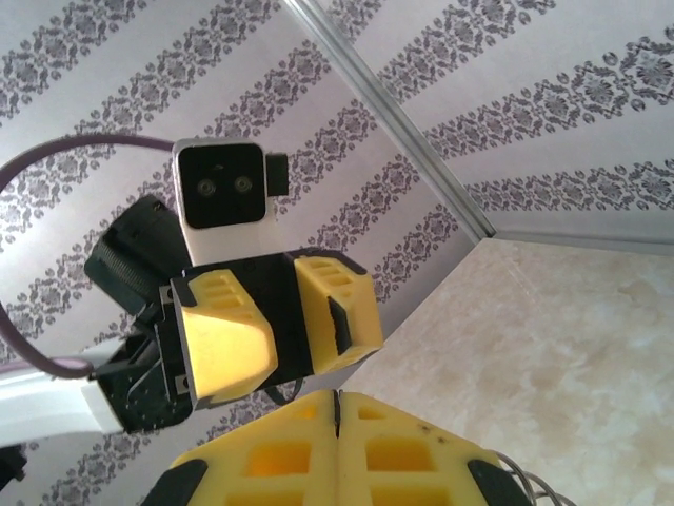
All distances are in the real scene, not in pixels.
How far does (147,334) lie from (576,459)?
38.5 centimetres

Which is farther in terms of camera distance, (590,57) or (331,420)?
(590,57)

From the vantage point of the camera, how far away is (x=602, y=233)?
1.953 feet

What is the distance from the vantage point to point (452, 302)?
73.0 cm

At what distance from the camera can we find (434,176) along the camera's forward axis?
0.82 metres

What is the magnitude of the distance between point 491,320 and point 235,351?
54.4cm

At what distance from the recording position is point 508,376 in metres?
0.51

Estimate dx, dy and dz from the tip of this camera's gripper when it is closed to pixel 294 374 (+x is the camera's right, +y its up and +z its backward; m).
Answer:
(-0.023, -0.026, -0.124)

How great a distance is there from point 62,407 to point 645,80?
1.892ft

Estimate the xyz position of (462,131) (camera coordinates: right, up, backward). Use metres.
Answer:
(0.207, 0.208, -0.680)

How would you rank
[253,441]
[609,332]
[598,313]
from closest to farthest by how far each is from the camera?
[253,441] → [609,332] → [598,313]

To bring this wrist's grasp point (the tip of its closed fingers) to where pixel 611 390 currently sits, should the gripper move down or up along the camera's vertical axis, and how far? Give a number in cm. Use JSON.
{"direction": "down", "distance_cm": 9.5}

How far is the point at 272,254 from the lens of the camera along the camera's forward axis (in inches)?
8.64

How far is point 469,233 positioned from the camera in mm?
867

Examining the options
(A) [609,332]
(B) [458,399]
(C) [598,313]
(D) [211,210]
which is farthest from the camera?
(B) [458,399]

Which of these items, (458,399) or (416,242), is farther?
(416,242)

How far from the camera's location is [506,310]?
1.990ft

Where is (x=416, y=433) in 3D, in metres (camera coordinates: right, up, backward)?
(0.014, -0.030, -0.071)

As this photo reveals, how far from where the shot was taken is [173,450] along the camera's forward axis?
766mm

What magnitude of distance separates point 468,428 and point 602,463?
0.15 meters

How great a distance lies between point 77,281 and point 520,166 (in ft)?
2.46

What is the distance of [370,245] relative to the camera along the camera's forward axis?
32.43 inches

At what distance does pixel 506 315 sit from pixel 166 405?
0.48 metres

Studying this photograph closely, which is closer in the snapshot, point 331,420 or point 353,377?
point 331,420

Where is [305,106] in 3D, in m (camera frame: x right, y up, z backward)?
(-0.058, 0.278, -0.764)

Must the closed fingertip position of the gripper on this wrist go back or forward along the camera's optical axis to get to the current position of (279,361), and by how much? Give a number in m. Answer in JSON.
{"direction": "forward", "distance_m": 0.122}

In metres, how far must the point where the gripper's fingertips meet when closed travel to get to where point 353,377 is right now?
0.71
